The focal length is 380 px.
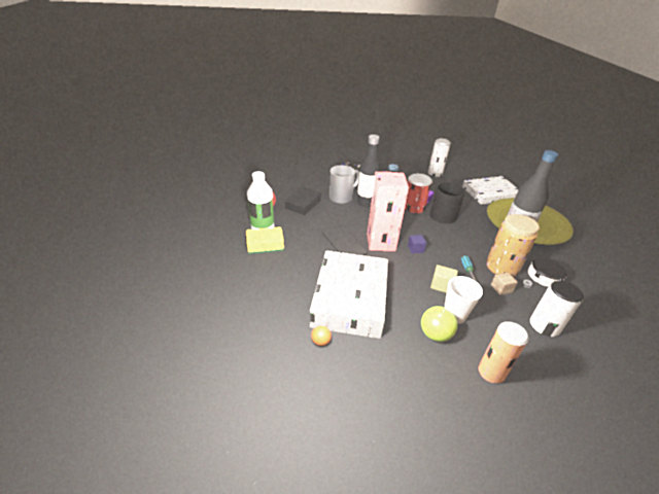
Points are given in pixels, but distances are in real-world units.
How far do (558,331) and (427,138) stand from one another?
1.11 meters

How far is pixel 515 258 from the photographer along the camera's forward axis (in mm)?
968

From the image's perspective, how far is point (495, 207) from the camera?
1.26m

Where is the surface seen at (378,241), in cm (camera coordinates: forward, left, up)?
(105.9, -13.7, 1.6)

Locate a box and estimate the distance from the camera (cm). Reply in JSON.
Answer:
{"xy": [386, 210], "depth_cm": 99.4}

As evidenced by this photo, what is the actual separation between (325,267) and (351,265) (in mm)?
65

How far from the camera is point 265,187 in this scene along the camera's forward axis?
3.433 feet

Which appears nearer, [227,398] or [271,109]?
[227,398]

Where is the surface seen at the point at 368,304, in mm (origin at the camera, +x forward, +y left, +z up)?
(839, -86, -127)

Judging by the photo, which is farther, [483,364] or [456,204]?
[456,204]

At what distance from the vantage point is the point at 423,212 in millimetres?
1244

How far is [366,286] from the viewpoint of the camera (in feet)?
2.89

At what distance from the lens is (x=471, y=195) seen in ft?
4.41

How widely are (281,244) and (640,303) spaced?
942mm

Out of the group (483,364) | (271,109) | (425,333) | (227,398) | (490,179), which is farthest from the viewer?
(271,109)

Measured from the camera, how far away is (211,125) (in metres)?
1.73

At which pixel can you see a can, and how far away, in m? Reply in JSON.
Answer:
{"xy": [439, 157], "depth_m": 1.384}

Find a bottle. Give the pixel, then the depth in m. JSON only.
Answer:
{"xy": [261, 203], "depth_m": 1.054}

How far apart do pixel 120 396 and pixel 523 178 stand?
1.47m

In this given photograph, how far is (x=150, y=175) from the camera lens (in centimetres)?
135.1
